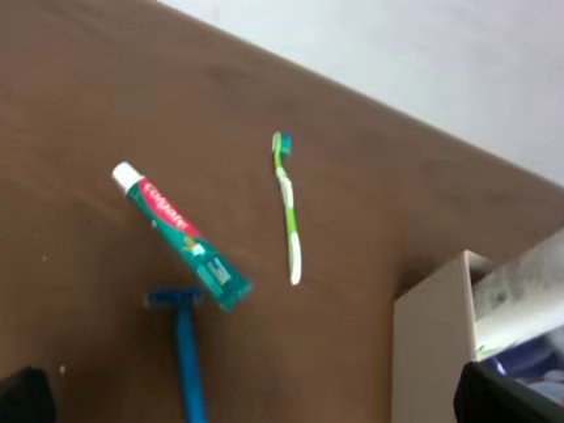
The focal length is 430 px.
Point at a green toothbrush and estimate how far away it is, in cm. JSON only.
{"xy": [280, 138], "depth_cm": 45.5}
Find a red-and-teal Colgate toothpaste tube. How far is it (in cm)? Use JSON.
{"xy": [228, 286], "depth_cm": 32.9}
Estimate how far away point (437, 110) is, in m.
0.591
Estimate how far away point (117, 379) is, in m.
0.273
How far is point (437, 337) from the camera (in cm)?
30.6
